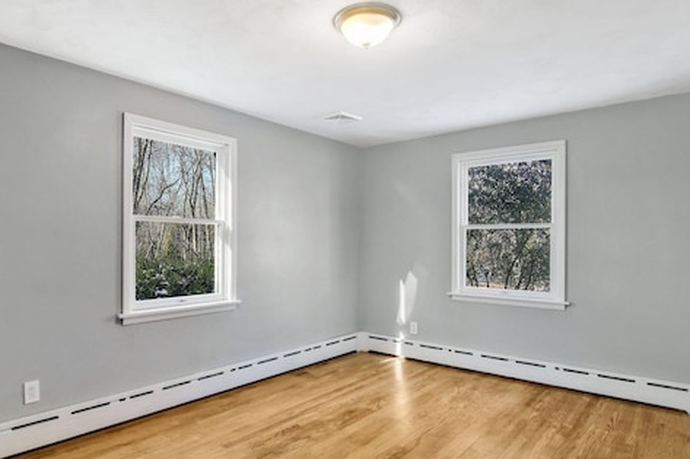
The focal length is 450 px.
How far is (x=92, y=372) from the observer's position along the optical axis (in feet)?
9.49

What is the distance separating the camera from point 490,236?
15.7 ft

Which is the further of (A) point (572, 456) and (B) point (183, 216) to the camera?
(B) point (183, 216)

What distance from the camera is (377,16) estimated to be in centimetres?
234

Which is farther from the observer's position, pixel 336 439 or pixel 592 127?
pixel 592 127

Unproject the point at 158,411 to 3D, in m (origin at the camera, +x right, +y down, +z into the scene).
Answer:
(-1.42, 1.38, 3.26)

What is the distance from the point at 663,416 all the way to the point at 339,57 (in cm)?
354

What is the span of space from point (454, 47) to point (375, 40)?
25.0 inches

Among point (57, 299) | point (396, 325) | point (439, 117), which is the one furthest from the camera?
point (396, 325)

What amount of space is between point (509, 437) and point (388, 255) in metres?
2.55

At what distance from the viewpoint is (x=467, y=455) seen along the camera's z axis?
2.81 m

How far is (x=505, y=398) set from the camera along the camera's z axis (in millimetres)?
3884

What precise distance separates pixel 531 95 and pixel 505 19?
1.42 meters

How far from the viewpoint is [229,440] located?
2.85 m

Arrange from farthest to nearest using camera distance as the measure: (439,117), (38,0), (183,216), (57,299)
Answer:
(439,117), (183,216), (57,299), (38,0)

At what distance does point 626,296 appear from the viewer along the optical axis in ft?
13.2

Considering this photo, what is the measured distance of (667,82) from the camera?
11.8ft

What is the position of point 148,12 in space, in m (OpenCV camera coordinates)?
(-1.02, -1.12, 2.29)

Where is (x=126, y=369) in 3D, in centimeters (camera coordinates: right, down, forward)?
(-158, 101, 308)

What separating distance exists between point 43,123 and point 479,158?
385 centimetres

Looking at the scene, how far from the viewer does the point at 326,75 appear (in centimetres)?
325

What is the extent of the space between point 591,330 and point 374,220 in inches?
95.4
